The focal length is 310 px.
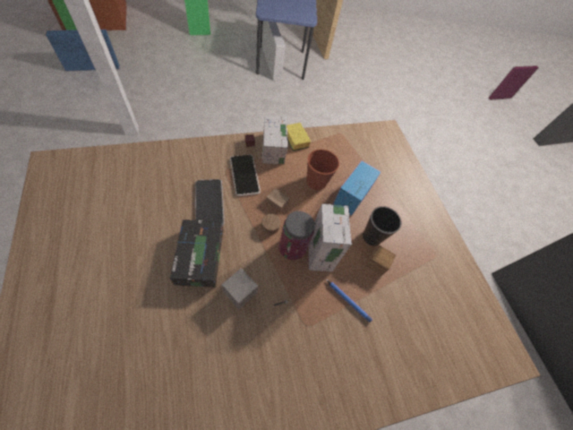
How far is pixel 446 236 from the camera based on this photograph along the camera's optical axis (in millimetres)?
878

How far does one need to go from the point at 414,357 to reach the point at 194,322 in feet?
1.661

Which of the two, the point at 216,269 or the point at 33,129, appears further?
the point at 33,129

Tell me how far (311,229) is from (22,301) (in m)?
0.647

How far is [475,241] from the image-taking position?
1.945 meters

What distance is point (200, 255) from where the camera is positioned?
711 millimetres

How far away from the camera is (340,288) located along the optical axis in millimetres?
762

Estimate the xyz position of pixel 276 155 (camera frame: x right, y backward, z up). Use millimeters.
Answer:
(-30, -906, 176)

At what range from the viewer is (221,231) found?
0.765m

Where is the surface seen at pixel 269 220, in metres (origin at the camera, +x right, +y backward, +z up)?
(-0.046, -0.806, -0.015)

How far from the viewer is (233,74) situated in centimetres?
249.5

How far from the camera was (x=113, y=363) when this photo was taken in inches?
24.68

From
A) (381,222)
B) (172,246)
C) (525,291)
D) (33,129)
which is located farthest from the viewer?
(33,129)

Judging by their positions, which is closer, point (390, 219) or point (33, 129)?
point (390, 219)

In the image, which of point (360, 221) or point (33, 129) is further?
point (33, 129)

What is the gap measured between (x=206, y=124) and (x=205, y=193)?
1.494 m

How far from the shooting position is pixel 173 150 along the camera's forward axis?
92.1cm

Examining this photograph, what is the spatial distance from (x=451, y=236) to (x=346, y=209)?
1.320 ft

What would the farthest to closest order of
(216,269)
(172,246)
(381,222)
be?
(381,222) > (172,246) > (216,269)

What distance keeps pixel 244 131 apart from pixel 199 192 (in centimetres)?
145.0

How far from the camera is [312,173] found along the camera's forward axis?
841 millimetres

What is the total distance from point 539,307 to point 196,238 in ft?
5.865

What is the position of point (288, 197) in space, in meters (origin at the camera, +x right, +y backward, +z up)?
(0.006, -0.883, 0.050)
